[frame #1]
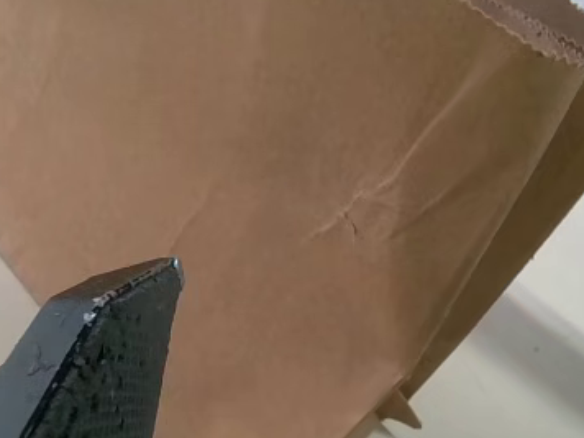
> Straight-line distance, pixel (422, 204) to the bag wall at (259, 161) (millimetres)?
43
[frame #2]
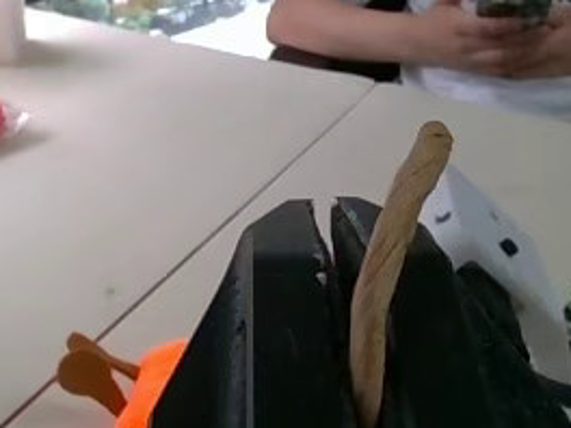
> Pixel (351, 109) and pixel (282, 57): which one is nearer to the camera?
pixel (351, 109)
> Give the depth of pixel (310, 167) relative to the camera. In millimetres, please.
594
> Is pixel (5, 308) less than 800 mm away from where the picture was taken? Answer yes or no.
Yes.
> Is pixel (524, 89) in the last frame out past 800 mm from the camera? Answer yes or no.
Yes.
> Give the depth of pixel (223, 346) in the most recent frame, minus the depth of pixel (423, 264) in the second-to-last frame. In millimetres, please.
-70
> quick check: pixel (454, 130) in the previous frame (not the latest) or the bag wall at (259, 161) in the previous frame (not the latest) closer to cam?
pixel (454, 130) in the previous frame (not the latest)
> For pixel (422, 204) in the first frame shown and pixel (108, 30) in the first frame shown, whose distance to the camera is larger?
pixel (108, 30) in the first frame shown
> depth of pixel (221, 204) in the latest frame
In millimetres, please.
540
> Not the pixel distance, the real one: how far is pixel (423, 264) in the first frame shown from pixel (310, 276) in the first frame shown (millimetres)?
30
